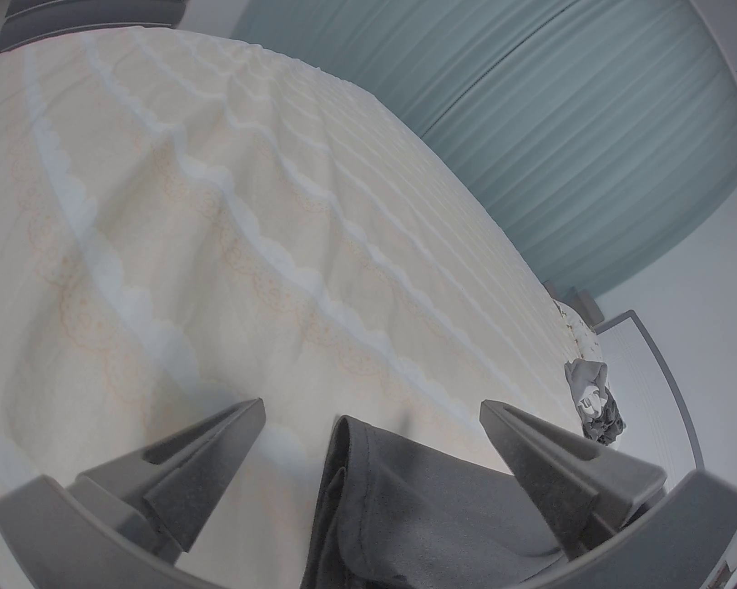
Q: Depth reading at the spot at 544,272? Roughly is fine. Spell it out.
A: One hundred forty-five centimetres
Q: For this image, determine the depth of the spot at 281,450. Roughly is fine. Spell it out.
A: Eight centimetres
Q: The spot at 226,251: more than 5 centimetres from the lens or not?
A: Yes
